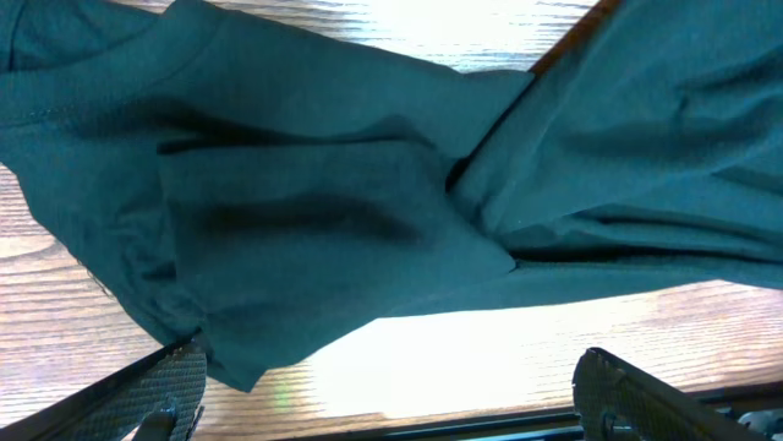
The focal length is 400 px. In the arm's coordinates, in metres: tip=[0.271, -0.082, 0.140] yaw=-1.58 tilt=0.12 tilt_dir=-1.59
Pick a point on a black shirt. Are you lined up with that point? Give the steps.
Black shirt: at (368, 221)
Where the gripper would land: (363, 176)
Gap right in the picture ≈ 0.001 m
Gap up in the picture ≈ -0.022 m
Picture right, in the arm's axes = (cos(yaw), sin(yaw)) = (cos(-1.58), sin(-1.58)) = (-0.009, -1.000)
Picture up, in the arm's axes = (-sin(yaw), cos(yaw)) = (1.000, -0.009)
Move = gap right · picture right + gap up · picture up = 0.001 · (-0.009, -1.000) + (-0.022) · (1.000, -0.009) = (-0.022, -0.001) m
Target = tip + move = (0.271, -0.082) + (-0.022, -0.001) = (0.249, -0.083) m
Length of the move = √((-0.022)² + (-0.001)²) = 0.022 m
Lined up (within 0.02 m)? 0.022 ≥ 0.02, so no
